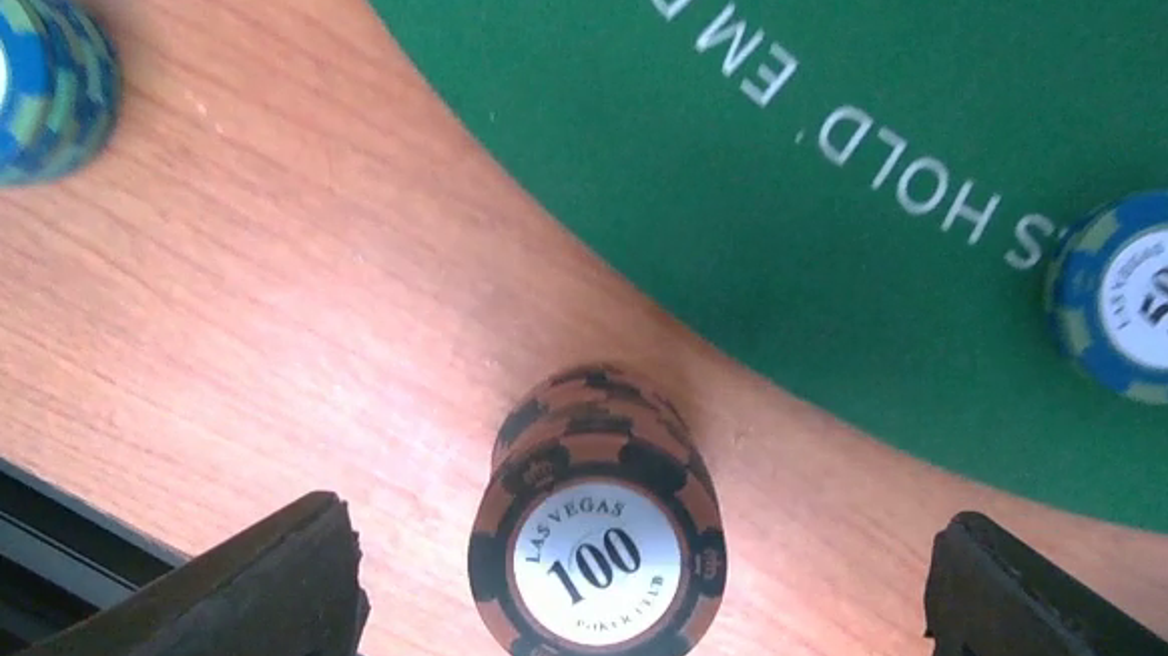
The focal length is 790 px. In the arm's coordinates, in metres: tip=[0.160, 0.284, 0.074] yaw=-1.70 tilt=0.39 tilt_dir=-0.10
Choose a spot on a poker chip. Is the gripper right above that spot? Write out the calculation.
Poker chip: at (1166, 283)
Where the gripper would land: (654, 487)
Gap right in the picture ≈ 0.094 m
Gap up in the picture ≈ 0.029 m
Picture right, in the arm's axes = (cos(yaw), sin(yaw)) = (cos(-1.70), sin(-1.70)) = (-0.129, -0.992)
Picture up, in the arm's axes = (-sin(yaw), cos(yaw)) = (0.992, -0.129)
Move = gap right * picture right + gap up * picture up = 0.094 * (-0.129, -0.992) + 0.029 * (0.992, -0.129) = (0.017, -0.097) m
Goal = tip + move = (0.160, 0.284) + (0.017, -0.097) = (0.177, 0.187) m
Distance to move = sqrt(0.017^2 + (-0.097)^2) = 0.098 m
Lined up (within 0.02 m)? 0.098 >= 0.02, so no
